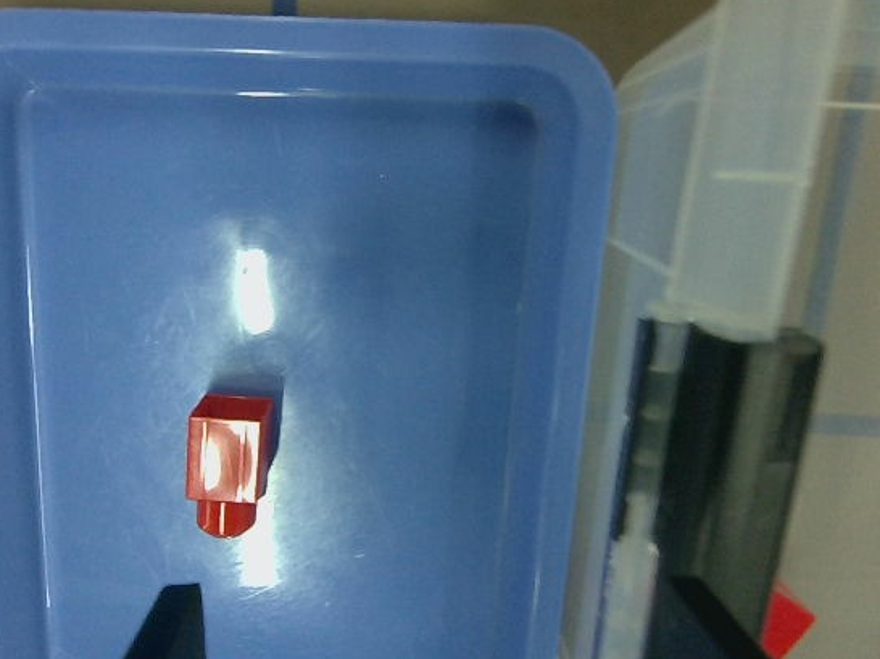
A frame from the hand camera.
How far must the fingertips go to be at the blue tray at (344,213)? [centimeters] Around 19.2 centimeters.
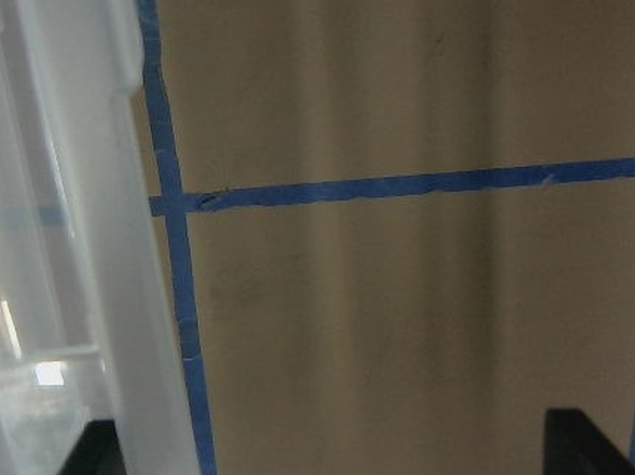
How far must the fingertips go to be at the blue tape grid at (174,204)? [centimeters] Around 17.7 centimeters.
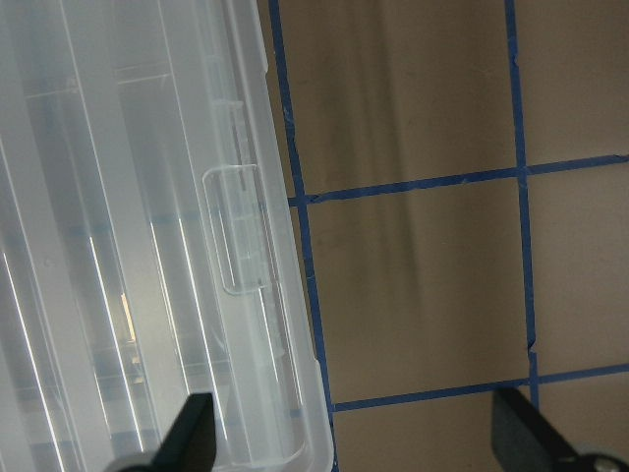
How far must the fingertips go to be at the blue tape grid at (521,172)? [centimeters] Around 40.9 centimeters.
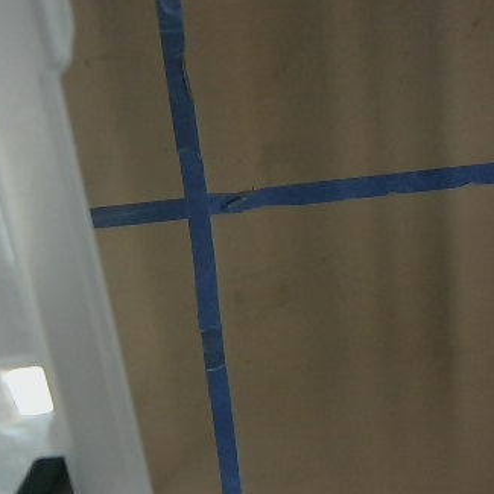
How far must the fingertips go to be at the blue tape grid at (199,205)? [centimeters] Around 16.9 centimeters.
